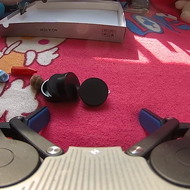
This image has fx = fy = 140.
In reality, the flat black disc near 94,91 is 0.033 m wide.
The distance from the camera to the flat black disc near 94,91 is 0.158 m.
